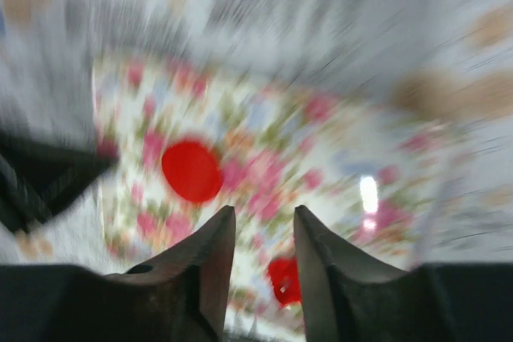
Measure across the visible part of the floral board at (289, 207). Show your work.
Actual span ≈ 30.1 cm
Endpoints: (99, 145), (414, 248)
Span in pixels = sqrt((414 - 99)^2 + (248 - 145)^2) = 331 px
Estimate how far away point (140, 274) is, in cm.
6.8
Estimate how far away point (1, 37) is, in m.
0.308
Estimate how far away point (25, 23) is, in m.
0.292
